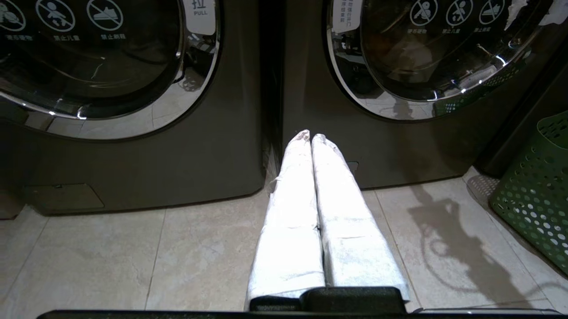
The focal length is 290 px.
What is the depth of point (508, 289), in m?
0.75
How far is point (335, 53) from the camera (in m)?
0.61
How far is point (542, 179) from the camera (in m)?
0.73
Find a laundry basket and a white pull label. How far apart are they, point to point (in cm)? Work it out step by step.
Laundry basket: at (529, 198), depth ≈ 78.3 cm
White pull label: at (346, 17), depth ≈ 55.8 cm
Difference in the image plane ≈ 66.8 cm
Depth difference = 78.3 - 55.8 = 22.5 cm
Straight-line distance = √(difference in the image plane² + depth difference²) = √(66.8² + 22.5²) = 70.5 cm
